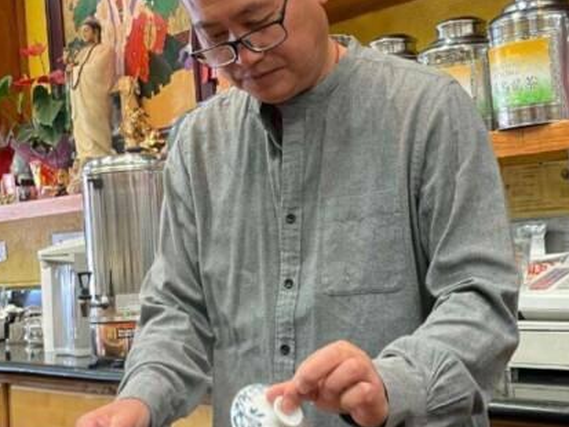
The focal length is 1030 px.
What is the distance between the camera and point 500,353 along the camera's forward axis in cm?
107

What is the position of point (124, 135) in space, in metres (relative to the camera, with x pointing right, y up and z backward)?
(-0.51, 0.25, -3.28)

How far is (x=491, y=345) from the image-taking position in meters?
1.06

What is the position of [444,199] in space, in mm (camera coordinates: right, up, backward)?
(183, 17, -1168)

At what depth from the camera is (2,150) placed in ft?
12.7

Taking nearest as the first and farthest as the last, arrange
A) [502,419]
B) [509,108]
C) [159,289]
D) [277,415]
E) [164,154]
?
[277,415], [159,289], [502,419], [509,108], [164,154]

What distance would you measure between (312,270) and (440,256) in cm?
17

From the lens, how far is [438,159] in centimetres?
118

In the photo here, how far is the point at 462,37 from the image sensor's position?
2.13m

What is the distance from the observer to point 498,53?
1.96 m

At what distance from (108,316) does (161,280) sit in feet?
4.63

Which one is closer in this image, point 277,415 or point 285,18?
point 277,415

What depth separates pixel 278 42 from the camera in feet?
3.86

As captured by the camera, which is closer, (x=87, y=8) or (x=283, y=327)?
(x=283, y=327)

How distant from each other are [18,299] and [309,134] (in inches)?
116

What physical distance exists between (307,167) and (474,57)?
0.96 metres

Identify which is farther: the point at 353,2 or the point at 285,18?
the point at 353,2

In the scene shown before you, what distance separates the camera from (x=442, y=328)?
104 centimetres

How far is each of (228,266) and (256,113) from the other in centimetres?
20

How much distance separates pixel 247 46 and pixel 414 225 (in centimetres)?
29

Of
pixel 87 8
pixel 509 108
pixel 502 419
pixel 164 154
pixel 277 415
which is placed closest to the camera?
pixel 277 415

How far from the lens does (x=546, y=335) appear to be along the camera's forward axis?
5.88 ft

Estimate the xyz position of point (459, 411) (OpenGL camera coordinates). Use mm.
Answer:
(176, -198, -1024)
